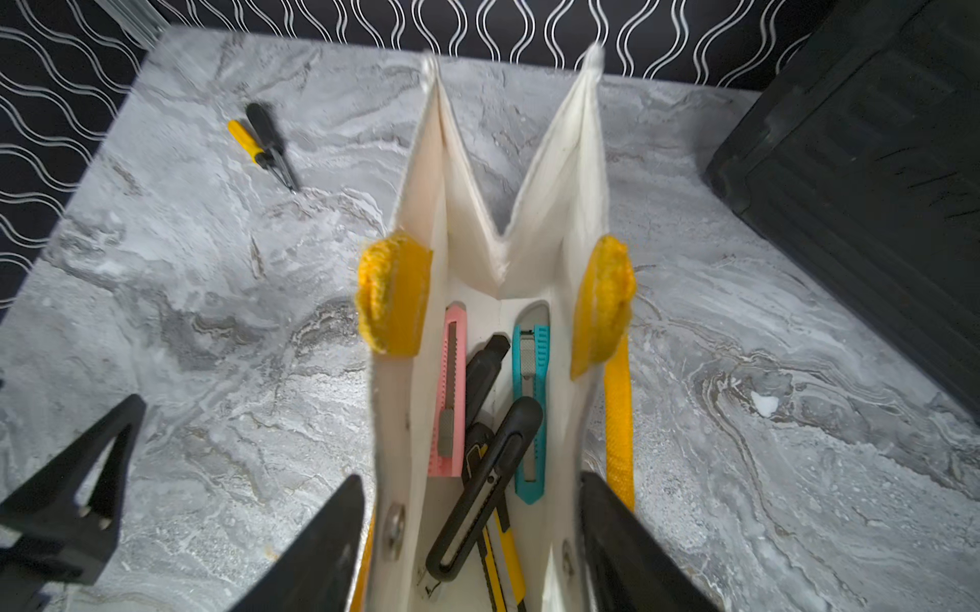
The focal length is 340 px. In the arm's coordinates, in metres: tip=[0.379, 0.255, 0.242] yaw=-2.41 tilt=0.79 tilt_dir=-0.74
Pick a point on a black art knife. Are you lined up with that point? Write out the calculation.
Black art knife: at (504, 455)
Spot straight below the gripper: (498, 449)
Error right in the image: about 0.005 m
Error up in the image: about -0.005 m
Image right, in the arm's axes = (cos(yaw), sin(yaw)) = (cos(-2.41), sin(-2.41)) = (-0.744, -0.668)
Image up, in the arm's axes = (-sin(yaw), cos(yaw)) = (0.668, -0.744)
Move = error right * image right + error up * image up = 0.005 * (-0.744, -0.668) + (-0.005) * (0.668, -0.744) = (-0.007, 0.000) m
Goal = tip + move = (0.379, 0.255) + (-0.007, 0.000) = (0.372, 0.255) m
Length of the move = sqrt((-0.007)^2 + 0.000^2) = 0.007 m
Lined up (within 0.02 m)? 0.007 < 0.02, so yes
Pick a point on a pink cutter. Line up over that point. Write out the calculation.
Pink cutter: at (450, 391)
Spot straight below the gripper: (498, 449)
Error right in the image: about -0.038 m
Error up in the image: about 0.041 m
Image right, in the arm's axes = (cos(yaw), sin(yaw)) = (cos(-2.41), sin(-2.41)) = (-0.744, -0.668)
Image up, in the arm's axes = (-sin(yaw), cos(yaw)) = (0.668, -0.744)
Move = error right * image right + error up * image up = -0.038 * (-0.744, -0.668) + 0.041 * (0.668, -0.744) = (0.056, -0.005) m
Goal = tip + move = (0.379, 0.255) + (0.056, -0.005) = (0.435, 0.250) m
Length of the move = sqrt(0.056^2 + (-0.005)^2) = 0.056 m
Lined up already (within 0.02 m)? 0.056 >= 0.02, so no
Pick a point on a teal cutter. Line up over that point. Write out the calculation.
Teal cutter: at (540, 359)
Spot straight below the gripper: (498, 449)
Error right in the image: about 0.038 m
Error up in the image: about 0.069 m
Image right, in the arm's axes = (cos(yaw), sin(yaw)) = (cos(-2.41), sin(-2.41)) = (-0.744, -0.668)
Image up, in the arm's axes = (-sin(yaw), cos(yaw)) = (0.668, -0.744)
Move = error right * image right + error up * image up = 0.038 * (-0.744, -0.668) + 0.069 * (0.668, -0.744) = (0.018, -0.077) m
Goal = tip + move = (0.379, 0.255) + (0.018, -0.077) = (0.397, 0.178) m
Length of the move = sqrt(0.018^2 + (-0.077)^2) = 0.079 m
Lined up already (within 0.02 m)? 0.079 >= 0.02, so no
